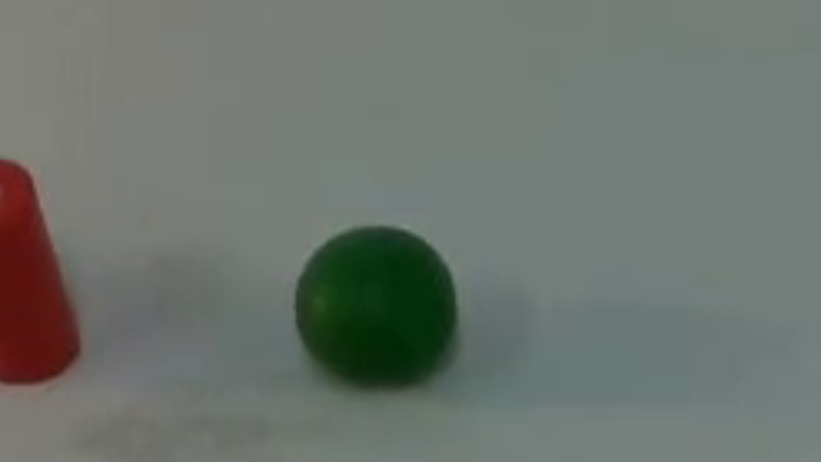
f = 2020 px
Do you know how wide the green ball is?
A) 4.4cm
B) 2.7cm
A

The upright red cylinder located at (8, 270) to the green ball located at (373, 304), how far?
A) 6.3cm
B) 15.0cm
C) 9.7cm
C

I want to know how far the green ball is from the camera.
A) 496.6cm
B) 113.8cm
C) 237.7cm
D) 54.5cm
D

